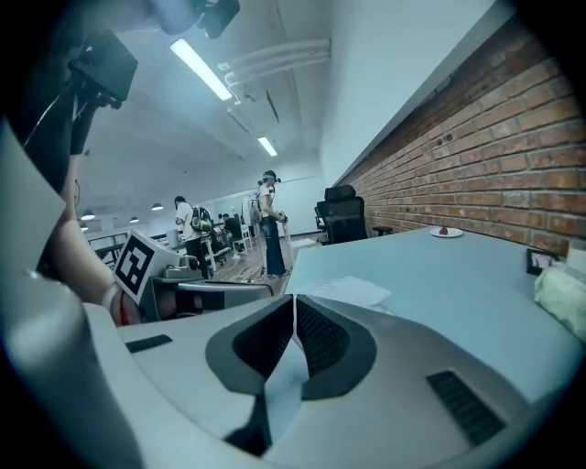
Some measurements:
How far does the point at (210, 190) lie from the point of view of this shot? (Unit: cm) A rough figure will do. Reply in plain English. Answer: The point at (210, 190) lies at roughly 485 cm from the camera.
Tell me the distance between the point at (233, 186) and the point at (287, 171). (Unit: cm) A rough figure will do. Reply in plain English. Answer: From the point at (233, 186) to the point at (287, 171) it is 216 cm.
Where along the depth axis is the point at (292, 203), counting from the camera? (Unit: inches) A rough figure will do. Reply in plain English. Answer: In this image, the depth of the point at (292, 203) is roughly 204 in.
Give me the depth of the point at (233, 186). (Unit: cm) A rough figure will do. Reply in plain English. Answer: In camera coordinates, the point at (233, 186) has a depth of 499 cm.
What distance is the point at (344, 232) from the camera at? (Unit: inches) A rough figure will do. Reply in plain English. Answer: The point at (344, 232) lies at roughly 57 in from the camera.
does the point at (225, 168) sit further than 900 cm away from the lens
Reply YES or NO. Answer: NO
